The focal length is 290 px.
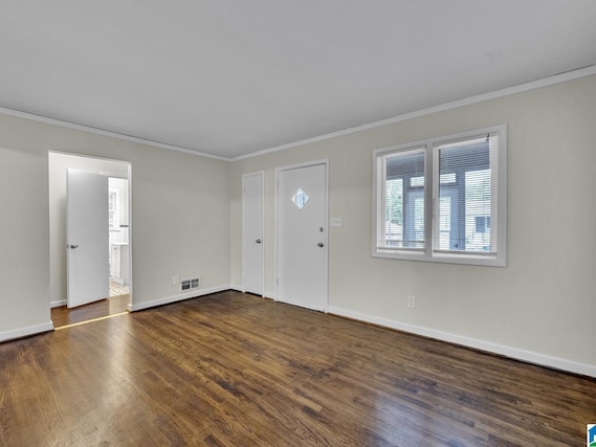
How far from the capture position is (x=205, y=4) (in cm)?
162

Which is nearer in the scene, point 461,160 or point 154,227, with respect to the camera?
point 461,160

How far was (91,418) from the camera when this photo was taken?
6.30ft

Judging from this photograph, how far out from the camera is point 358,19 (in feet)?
5.58

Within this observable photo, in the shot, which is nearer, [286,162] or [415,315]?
[415,315]

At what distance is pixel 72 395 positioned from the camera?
218 cm

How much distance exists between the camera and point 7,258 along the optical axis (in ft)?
10.5

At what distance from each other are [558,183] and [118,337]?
455cm

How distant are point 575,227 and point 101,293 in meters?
6.12

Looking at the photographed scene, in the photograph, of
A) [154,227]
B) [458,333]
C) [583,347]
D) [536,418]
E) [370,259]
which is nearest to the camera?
[536,418]

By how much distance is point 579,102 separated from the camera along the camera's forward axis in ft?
7.28

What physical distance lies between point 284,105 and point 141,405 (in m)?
2.83

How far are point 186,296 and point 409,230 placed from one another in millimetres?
3620

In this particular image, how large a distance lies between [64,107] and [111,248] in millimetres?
3734

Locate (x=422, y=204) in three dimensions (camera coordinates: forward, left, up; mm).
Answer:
(3086, -1380, 208)

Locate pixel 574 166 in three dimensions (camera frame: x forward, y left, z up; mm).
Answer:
(2243, -2276, 465)

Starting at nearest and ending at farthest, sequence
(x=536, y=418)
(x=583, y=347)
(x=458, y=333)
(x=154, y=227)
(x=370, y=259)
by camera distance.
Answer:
(x=536, y=418)
(x=583, y=347)
(x=458, y=333)
(x=370, y=259)
(x=154, y=227)

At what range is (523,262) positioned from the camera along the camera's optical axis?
2468 millimetres

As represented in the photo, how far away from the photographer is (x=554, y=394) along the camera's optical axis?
199 cm

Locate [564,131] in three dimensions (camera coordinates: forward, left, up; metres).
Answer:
(2.29, -2.23, 0.77)

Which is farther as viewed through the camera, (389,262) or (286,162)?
(286,162)

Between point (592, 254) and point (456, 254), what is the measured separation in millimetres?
1002

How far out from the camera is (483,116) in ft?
8.80
